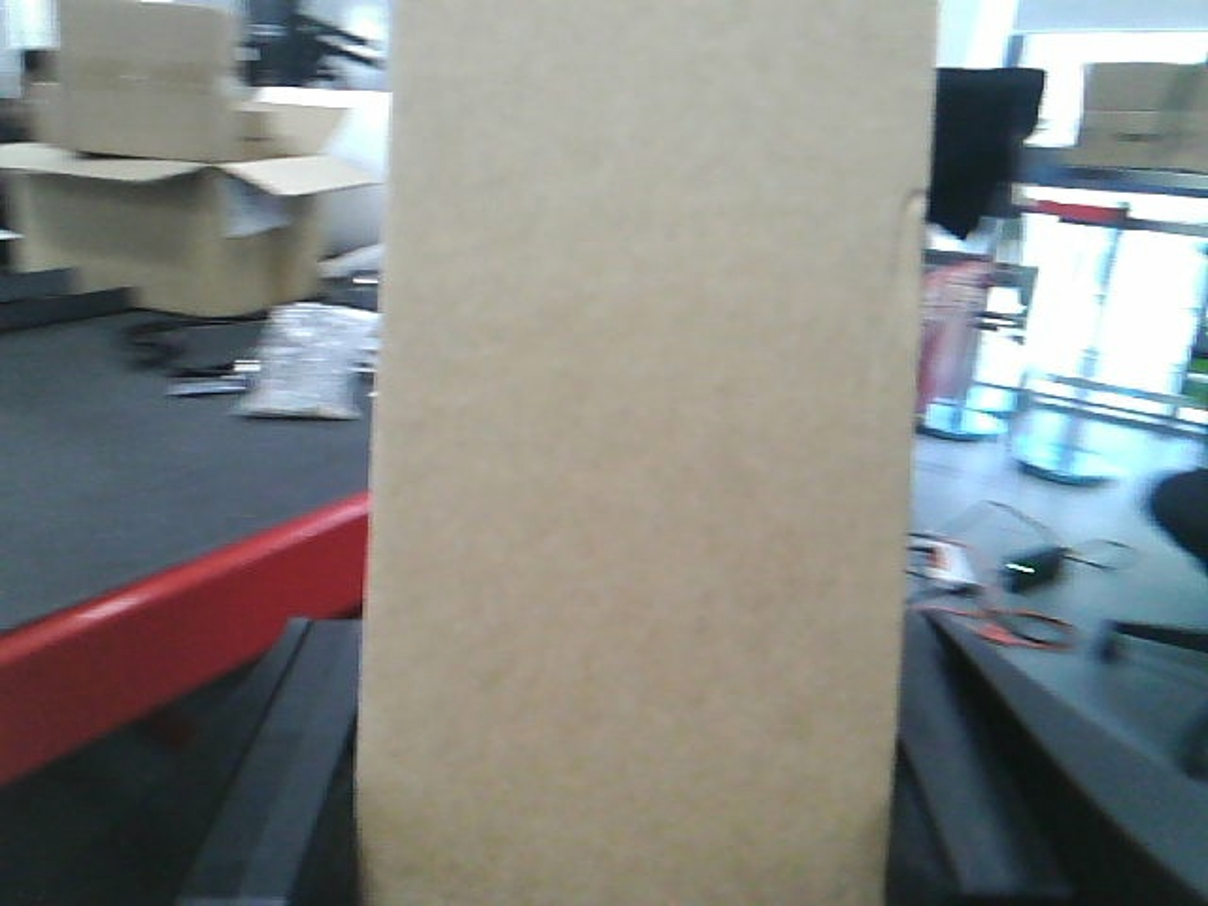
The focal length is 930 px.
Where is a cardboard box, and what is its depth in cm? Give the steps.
Position in the image: (640, 433)
Opposite edges: (375, 438), (910, 466)
Apparent span = sqrt((910 - 375)^2 + (466 - 438)^2) = 536 px
True span ≈ 4.7 cm
Distance from the camera = focal length * true span / apparent span = 930 * 4.7 / 536 = 8.2 cm
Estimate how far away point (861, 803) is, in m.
0.081
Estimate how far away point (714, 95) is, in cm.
8.0
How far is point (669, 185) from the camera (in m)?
0.080
